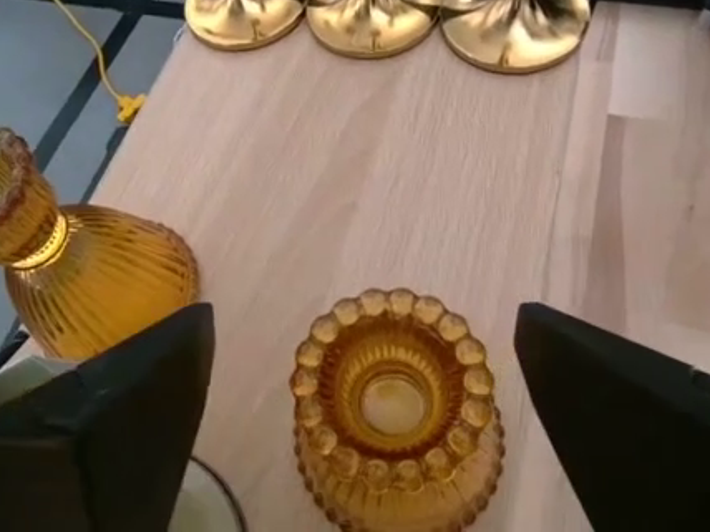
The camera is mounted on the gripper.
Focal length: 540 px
To line the gripper up with the amber bell-shaped candle stick holder seen at [102, 274], it needs to move 8.5 centimetres left.
To line the gripper up with the brass holder seen at [518, 7], it needs to move 7.8 centimetres right.
Looking through the wrist camera, the vertical separation between the gripper's forward line and the brass holder seen at [518, 7] is 7.2 centimetres up.
